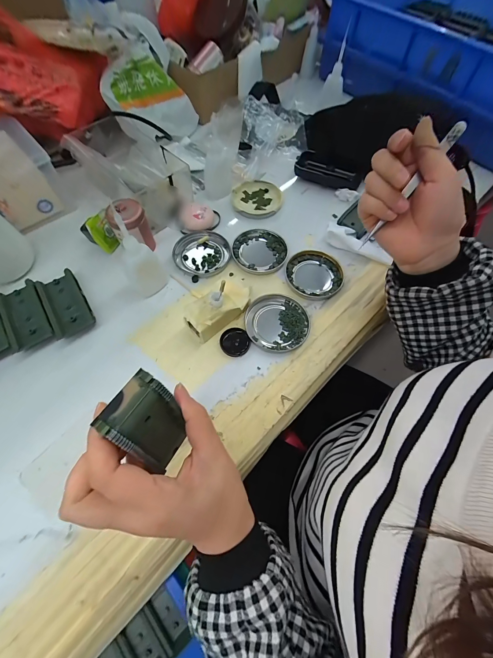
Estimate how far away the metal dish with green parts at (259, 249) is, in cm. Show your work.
Endpoints: (231, 252), (287, 252)
Real size ≈ 8.1 cm
Size in pixels = 287 − 231 = 56 px
Focal length ≈ 270 px
Distance = focal length × real size ÷ size in pixels = 270 × 8.1 ÷ 56 = 39.1 cm
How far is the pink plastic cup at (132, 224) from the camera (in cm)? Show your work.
Endpoints: (132, 199), (151, 250)
Real size ≈ 7.2 cm
Size in pixels = √((151 − 132)² + (250 − 199)²) = 54 px
Distance = focal length × real size ÷ size in pixels = 270 × 7.2 ÷ 54 = 36.0 cm
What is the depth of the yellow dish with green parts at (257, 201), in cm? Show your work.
Endpoints: (231, 199), (283, 199)
Real size ≈ 8.4 cm
Size in pixels = 283 − 231 = 52 px
Distance = focal length × real size ÷ size in pixels = 270 × 8.4 ÷ 52 = 43.6 cm
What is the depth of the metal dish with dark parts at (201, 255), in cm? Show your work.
Endpoints: (172, 254), (230, 254)
Real size ≈ 8.3 cm
Size in pixels = 230 − 172 = 58 px
Distance = focal length × real size ÷ size in pixels = 270 × 8.3 ÷ 58 = 38.6 cm
